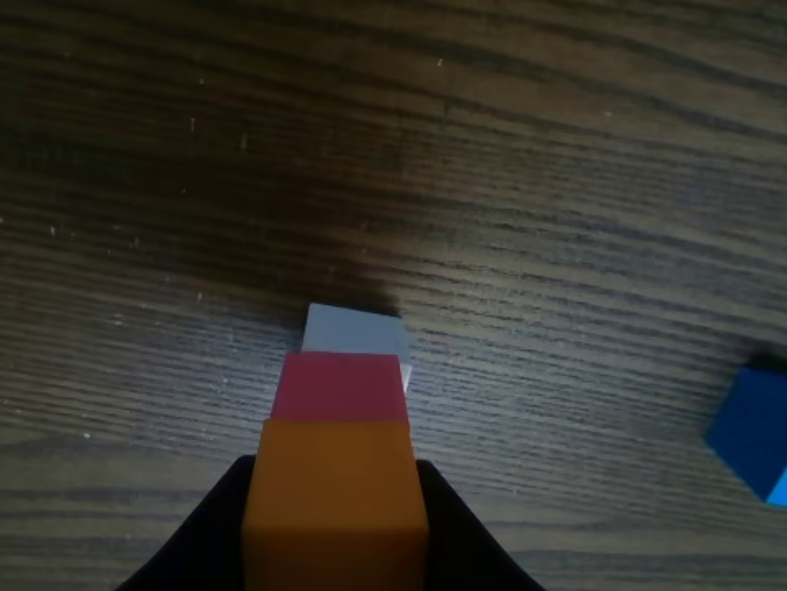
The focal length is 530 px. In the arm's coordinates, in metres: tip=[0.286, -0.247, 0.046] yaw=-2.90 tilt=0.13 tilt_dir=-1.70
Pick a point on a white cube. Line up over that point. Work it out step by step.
White cube: pixel (351, 329)
Where the gripper would land: (332, 355)
Error right in the image ≈ 0.005 m
Error up in the image ≈ 0.012 m
Image right, in the arm's axes = (cos(yaw), sin(yaw)) = (cos(-2.90), sin(-2.90)) = (-0.971, -0.239)
Image up, in the arm's axes = (-sin(yaw), cos(yaw)) = (0.239, -0.971)
Move = error right · image right + error up · image up = 0.005 · (-0.971, -0.239) + 0.012 · (0.239, -0.971) = (-0.002, -0.013) m
Target = tip + move = (0.286, -0.247) + (-0.002, -0.013) = (0.284, -0.260) m
Distance to move = √((-0.002)² + (-0.013)²) = 0.013 m
Lined up already (within 0.02 m)? 0.013 < 0.02, so yes
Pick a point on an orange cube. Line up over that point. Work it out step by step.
Orange cube: pixel (332, 513)
Where the gripper would land: (332, 355)
Error right in the image ≈ 0.000 m
Error up in the image ≈ 0.013 m, ignoring height (the point only appears below the landing spot because of the viewpoint)
Image right, in the arm's axes = (cos(yaw), sin(yaw)) = (cos(-2.90), sin(-2.90)) = (-0.971, -0.239)
Image up, in the arm's axes = (-sin(yaw), cos(yaw)) = (0.239, -0.971)
Move = error right · image right + error up · image up = 0.000 · (-0.971, -0.239) + 0.013 · (0.239, -0.971) = (0.003, -0.013) m
Target = tip + move = (0.286, -0.247) + (0.003, -0.013) = (0.289, -0.260) m
Distance to move = √(0.003² + (-0.013)²) = 0.013 m
Lined up already (within 0.02 m)? 0.013 < 0.02, so yes
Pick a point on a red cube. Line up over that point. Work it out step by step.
Red cube: pixel (340, 386)
Where the gripper would land: (332, 355)
Error right in the image ≈ 0.001 m
Error up in the image ≈ 0.014 m, ignoring height (the point only appears below the landing spot because of the viewpoint)
Image right, in the arm's axes = (cos(yaw), sin(yaw)) = (cos(-2.90), sin(-2.90)) = (-0.971, -0.239)
Image up, in the arm's axes = (-sin(yaw), cos(yaw)) = (0.239, -0.971)
Move = error right · image right + error up · image up = 0.001 · (-0.971, -0.239) + 0.014 · (0.239, -0.971) = (0.002, -0.014) m
Target = tip + move = (0.286, -0.247) + (0.002, -0.014) = (0.288, -0.261) m
Distance to move = √(0.002² + (-0.014)²) = 0.014 m
Lined up already (within 0.02 m)? 0.014 < 0.02, so yes
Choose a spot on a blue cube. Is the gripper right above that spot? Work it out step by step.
Blue cube: pixel (786, 435)
Where the gripper would land: (332, 355)
Error right in the image ≈ 0.111 m
Error up in the image ≈ -0.011 m
Image right, in the arm's axes = (cos(yaw), sin(yaw)) = (cos(-2.90), sin(-2.90)) = (-0.971, -0.239)
Image up, in the arm's axes = (-sin(yaw), cos(yaw)) = (0.239, -0.971)
Move = error right · image right + error up · image up = 0.111 · (-0.971, -0.239) + (-0.011) · (0.239, -0.971) = (-0.110, -0.016) m
Target = tip + move = (0.286, -0.247) + (-0.110, -0.016) = (0.176, -0.263) m
Distance to move = √((-0.110)² + (-0.016)²) = 0.111 m
Lined up (within 0.02 m)? 0.111 ≥ 0.02, so no
